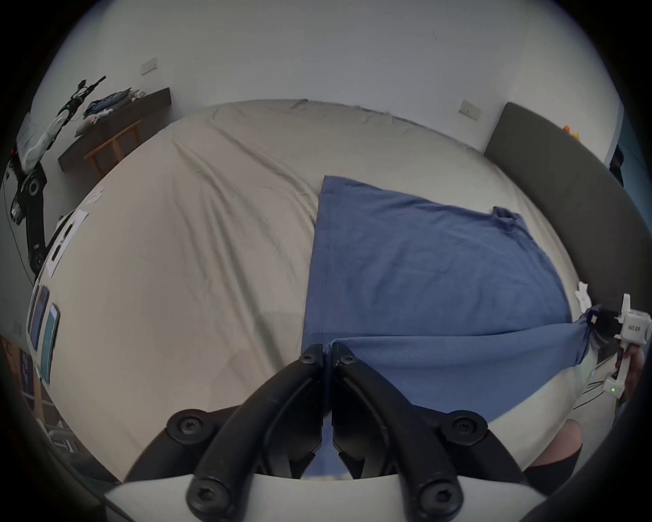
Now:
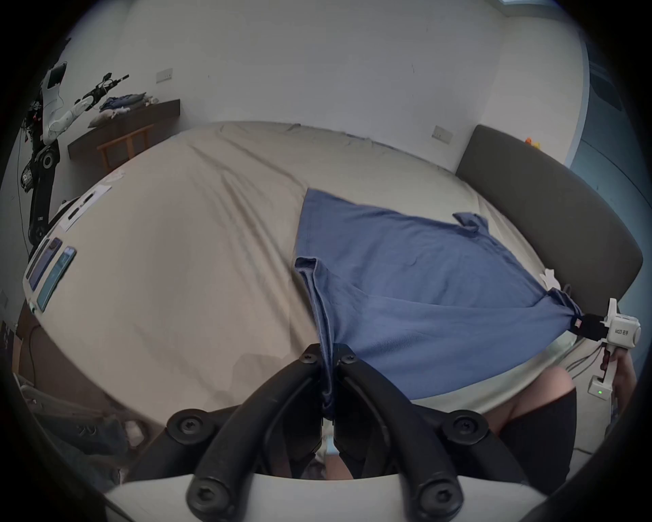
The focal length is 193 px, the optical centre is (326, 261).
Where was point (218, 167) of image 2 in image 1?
[197, 173]
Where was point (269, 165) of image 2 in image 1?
[262, 163]
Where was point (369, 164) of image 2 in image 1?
[394, 149]
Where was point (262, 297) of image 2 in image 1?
hidden
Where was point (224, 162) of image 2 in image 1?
[206, 164]
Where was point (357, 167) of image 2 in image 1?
[380, 155]
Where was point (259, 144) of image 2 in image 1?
[254, 130]
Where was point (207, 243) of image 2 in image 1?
[177, 323]
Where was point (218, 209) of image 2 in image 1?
[188, 255]
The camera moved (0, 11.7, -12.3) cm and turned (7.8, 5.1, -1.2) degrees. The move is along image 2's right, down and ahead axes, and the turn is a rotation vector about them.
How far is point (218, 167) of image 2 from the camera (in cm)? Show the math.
In image 1: (197, 173)
Lens distortion: too large to triangulate
Estimated depth ≈ 45.8 cm
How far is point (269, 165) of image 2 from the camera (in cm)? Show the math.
In image 1: (262, 163)
Lens distortion: too large to triangulate
Estimated depth ≈ 50.5 cm
